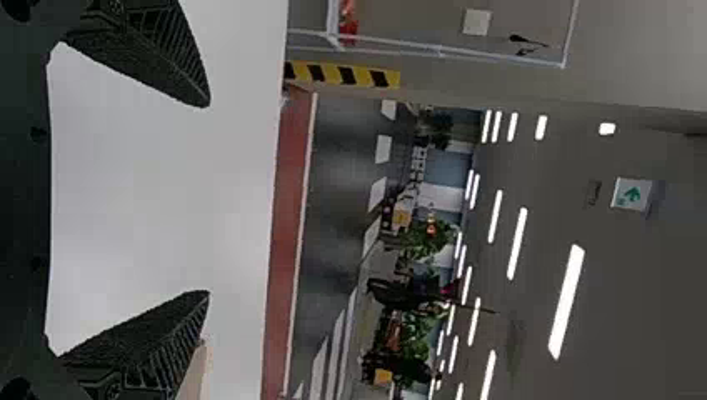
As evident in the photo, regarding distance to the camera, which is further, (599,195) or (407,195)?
(407,195)

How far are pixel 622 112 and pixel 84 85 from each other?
249.7 centimetres

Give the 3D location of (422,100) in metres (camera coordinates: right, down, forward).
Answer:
(0.476, -0.675, 2.491)

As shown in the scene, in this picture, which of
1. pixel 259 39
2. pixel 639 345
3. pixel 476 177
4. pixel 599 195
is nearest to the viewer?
pixel 259 39

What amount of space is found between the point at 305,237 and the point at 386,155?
4.714 meters

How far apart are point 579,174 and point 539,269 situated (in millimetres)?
1508

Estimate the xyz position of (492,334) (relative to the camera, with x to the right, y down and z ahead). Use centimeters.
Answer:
(262.0, 255.9, 677.6)

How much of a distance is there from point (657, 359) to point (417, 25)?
2681 mm

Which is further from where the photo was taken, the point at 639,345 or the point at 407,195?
the point at 407,195

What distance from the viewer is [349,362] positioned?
6.766 m

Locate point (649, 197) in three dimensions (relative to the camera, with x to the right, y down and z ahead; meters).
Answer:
(2.197, -0.008, 2.655)

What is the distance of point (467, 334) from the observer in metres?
7.863

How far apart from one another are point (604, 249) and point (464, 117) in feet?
33.622

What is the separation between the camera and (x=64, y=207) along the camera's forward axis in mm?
260

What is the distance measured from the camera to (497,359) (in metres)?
6.136

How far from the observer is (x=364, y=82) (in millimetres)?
2087

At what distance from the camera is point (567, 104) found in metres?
2.010

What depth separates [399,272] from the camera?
30.702ft

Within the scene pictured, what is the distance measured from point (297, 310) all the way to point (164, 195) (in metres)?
3.326

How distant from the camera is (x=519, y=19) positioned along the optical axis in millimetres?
1859

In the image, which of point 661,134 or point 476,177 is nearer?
point 661,134

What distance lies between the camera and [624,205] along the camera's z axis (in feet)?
8.893

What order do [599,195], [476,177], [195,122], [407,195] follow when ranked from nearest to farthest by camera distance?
[195,122] < [599,195] < [407,195] < [476,177]
